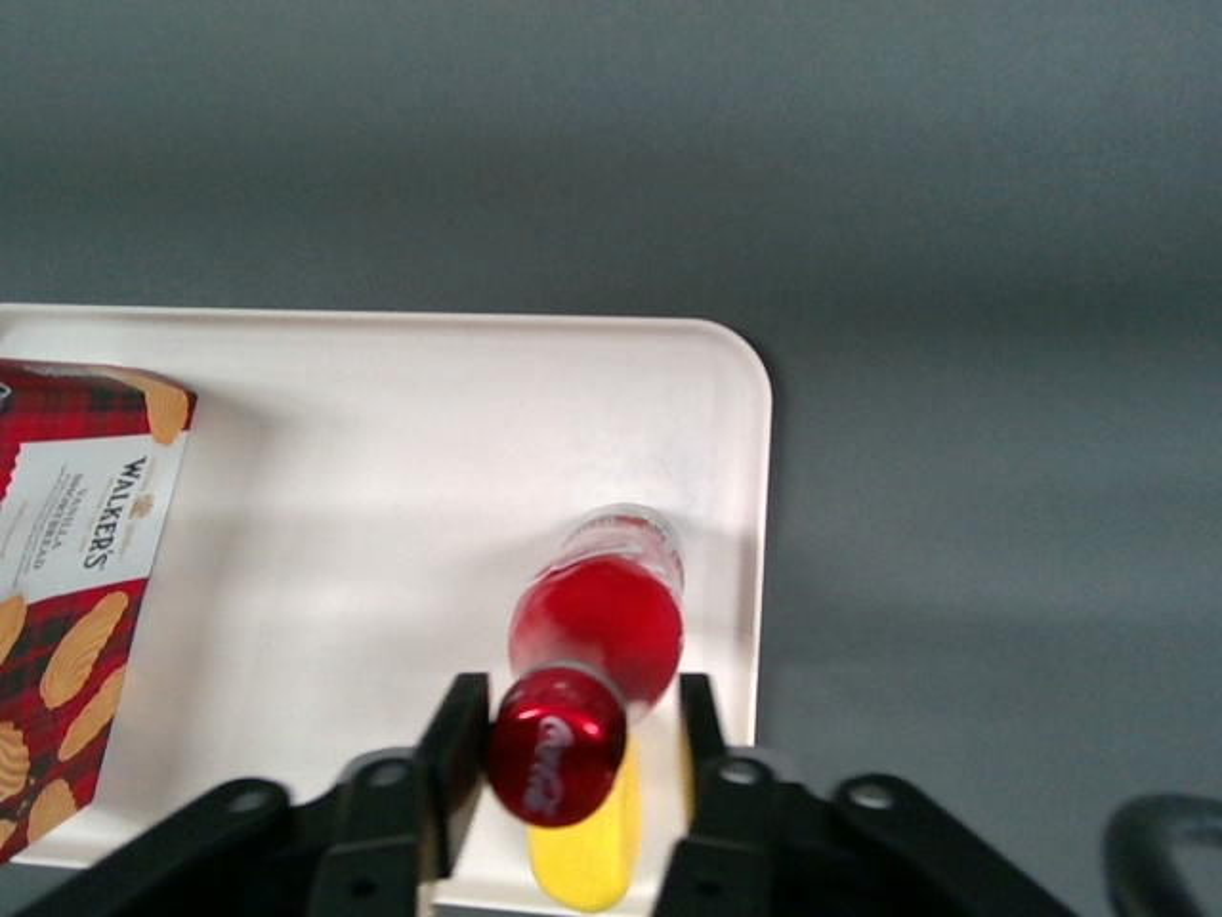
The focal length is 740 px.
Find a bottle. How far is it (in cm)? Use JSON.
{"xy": [596, 629], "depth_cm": 18.2}
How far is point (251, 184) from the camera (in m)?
0.33
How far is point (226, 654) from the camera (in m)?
0.35
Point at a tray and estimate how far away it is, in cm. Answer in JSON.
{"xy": [388, 469], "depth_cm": 33.5}
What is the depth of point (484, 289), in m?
0.33
